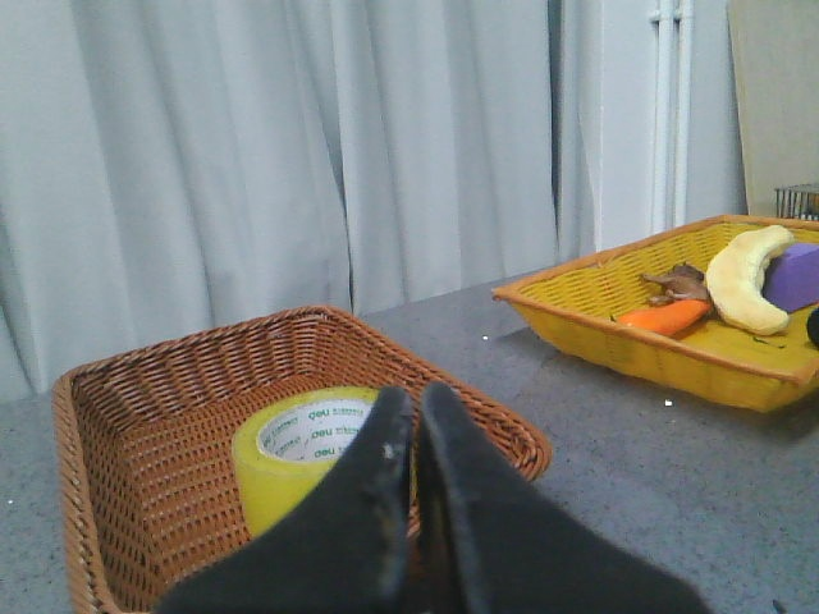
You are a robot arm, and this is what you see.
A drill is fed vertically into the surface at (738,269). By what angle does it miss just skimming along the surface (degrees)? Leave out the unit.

41

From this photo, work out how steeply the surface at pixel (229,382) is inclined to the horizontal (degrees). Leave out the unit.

67

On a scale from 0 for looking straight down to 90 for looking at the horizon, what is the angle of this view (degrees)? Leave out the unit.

71

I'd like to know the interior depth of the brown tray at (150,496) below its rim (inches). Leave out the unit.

2.3

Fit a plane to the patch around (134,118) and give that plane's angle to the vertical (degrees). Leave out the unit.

1

